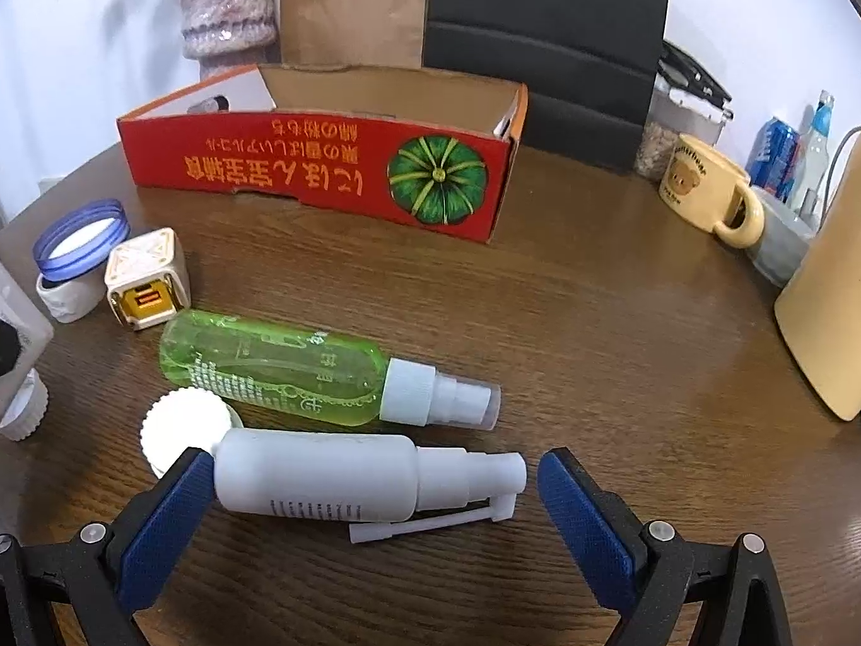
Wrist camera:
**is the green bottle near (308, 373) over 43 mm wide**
no

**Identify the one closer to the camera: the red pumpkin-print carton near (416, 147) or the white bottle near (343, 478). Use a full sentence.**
Of the two, the red pumpkin-print carton near (416, 147) and the white bottle near (343, 478), the one nearest the camera is the white bottle.

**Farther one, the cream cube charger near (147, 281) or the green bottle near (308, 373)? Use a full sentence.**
Out of the cream cube charger near (147, 281) and the green bottle near (308, 373), the one further from the camera is the cream cube charger.

